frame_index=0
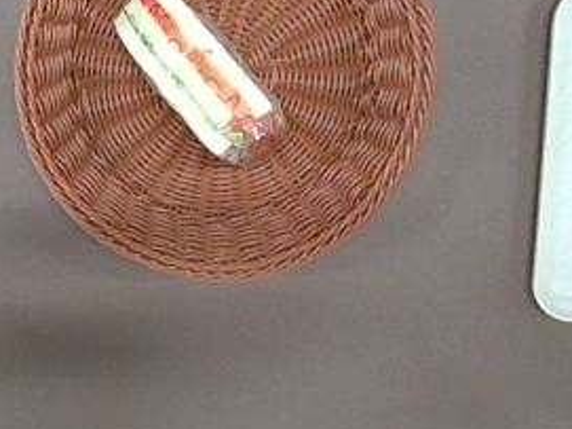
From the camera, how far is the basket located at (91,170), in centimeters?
60.9 centimeters.
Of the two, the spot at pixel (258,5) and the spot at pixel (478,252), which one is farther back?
The spot at pixel (478,252).
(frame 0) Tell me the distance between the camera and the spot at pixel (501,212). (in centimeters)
68.2 centimeters.
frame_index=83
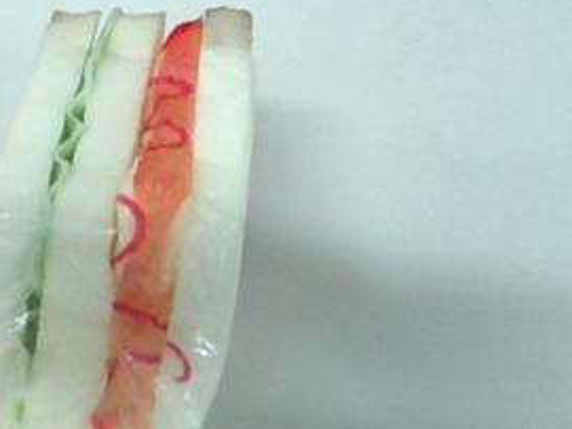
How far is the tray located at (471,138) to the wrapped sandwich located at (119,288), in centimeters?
16.9 centimeters.
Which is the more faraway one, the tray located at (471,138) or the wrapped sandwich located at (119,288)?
The tray.
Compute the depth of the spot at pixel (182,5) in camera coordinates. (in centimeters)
26.7 centimeters.
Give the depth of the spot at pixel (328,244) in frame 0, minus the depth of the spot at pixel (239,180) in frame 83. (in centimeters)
45.4 centimeters.
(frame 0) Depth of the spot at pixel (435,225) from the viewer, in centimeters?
67.8 centimeters.
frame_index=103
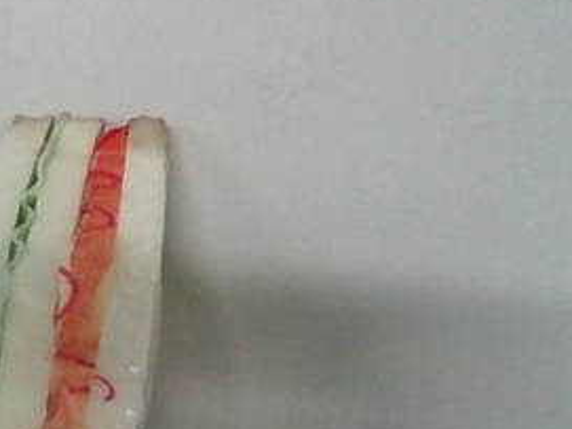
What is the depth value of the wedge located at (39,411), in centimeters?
17.5 centimeters.
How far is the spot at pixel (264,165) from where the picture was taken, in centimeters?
24.7 centimeters.
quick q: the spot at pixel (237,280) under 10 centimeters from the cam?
No.
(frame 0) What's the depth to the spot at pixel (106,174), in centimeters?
61.7 centimeters.
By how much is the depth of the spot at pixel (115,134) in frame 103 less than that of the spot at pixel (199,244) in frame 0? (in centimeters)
40.3 centimeters.
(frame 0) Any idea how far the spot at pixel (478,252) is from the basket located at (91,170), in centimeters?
31.4 centimeters.
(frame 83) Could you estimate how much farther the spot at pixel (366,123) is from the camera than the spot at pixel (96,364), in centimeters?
14.1 centimeters.
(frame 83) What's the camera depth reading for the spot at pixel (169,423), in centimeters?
13.9 centimeters.
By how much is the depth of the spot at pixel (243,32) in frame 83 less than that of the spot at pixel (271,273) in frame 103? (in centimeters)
7.0 centimeters.
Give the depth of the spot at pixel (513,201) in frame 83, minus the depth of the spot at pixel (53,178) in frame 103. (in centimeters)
9.4 centimeters.
